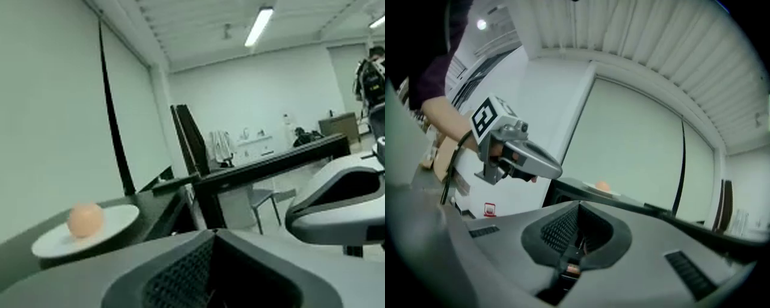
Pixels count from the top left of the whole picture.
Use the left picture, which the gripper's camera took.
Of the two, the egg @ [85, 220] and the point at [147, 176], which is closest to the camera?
The egg @ [85, 220].
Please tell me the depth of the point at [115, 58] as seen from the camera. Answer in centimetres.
Approximately 207.6 cm.
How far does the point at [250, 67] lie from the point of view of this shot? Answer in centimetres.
Approximately 438.1 cm.
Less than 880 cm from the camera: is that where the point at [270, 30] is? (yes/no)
Yes.
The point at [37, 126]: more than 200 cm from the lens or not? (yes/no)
No.
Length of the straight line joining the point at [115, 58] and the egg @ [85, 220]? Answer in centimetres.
Approximately 229.6 cm.
